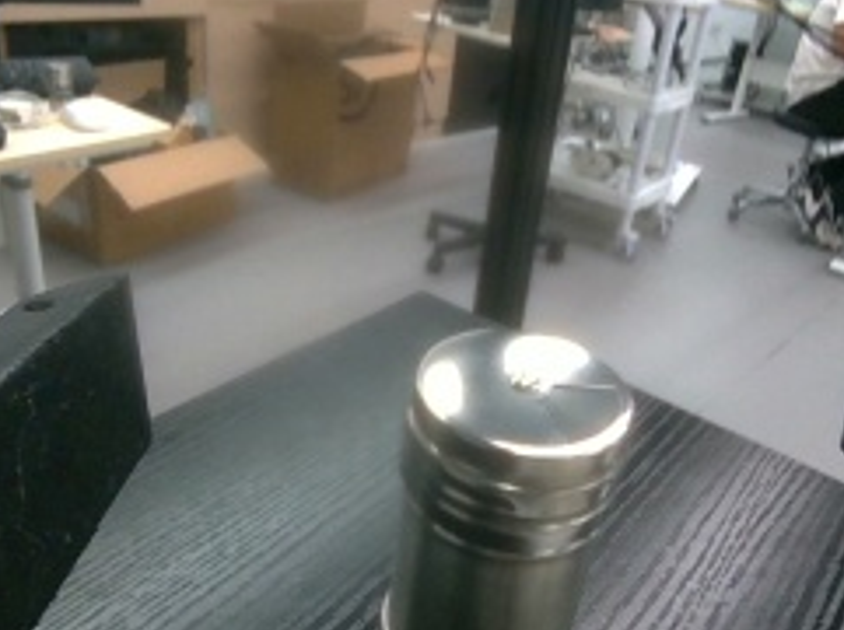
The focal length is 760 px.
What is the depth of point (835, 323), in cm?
232.1
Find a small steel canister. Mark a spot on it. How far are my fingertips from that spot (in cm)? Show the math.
Where the fingertips would meet: pixel (488, 325), depth ≈ 11.2 cm
Small steel canister: pixel (523, 407), depth ≈ 12.9 cm
Ahead = object depth - fingertip depth = 12.9 - 11.2 = 1.7 cm
Right of the fingertips ≈ 0.8 cm
Down from the fingertips ≈ 1.5 cm
Distance = √(ahead² + right² + down²) = √(1.7² + 0.8² + 1.5²) = 2.4 cm
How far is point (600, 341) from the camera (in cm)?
208.0
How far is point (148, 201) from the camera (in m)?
1.996
